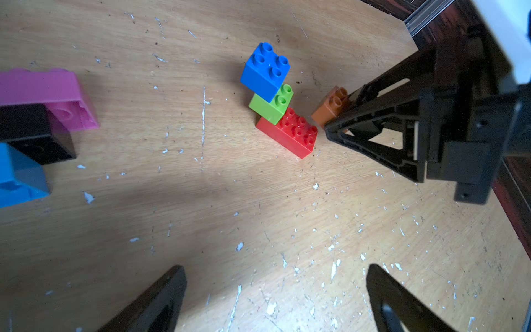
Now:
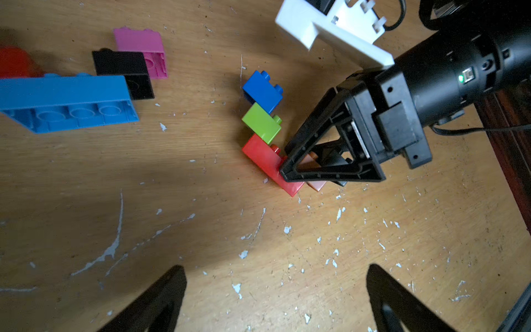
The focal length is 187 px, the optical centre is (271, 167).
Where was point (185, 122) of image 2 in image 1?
[124, 185]
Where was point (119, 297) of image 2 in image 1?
out of view
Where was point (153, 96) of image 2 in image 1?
[73, 156]
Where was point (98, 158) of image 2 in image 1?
out of view
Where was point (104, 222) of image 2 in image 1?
out of view
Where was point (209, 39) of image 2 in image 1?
[160, 71]
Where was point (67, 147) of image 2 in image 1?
out of view
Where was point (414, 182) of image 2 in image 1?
[410, 211]
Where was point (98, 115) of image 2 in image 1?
out of view
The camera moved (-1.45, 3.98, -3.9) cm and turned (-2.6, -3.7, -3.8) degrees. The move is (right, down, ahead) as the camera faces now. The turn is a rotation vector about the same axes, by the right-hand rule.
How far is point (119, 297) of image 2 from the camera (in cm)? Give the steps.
In image 1: out of view, so can't triangulate
Estimated depth ≈ 13.1 cm
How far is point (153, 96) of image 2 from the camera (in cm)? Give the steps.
In image 1: (73, 156)
Lens distortion: small
Corrected for the turn = (73, 156) rotated by (2.6, 3.7, 3.8) degrees = (97, 136)
Parallax in x = 97 - 153 = -56 px
Pixels from centre = 97 - 271 = -174 px
Depth = (focal length × move right - pixels from centre × move ahead) / parallax = (187 × (-1.45) - (-174) × (-3.9)) / (-56) = (-271.15 - 678.6) / (-56) = -949.75 / (-56) = 17.0 cm
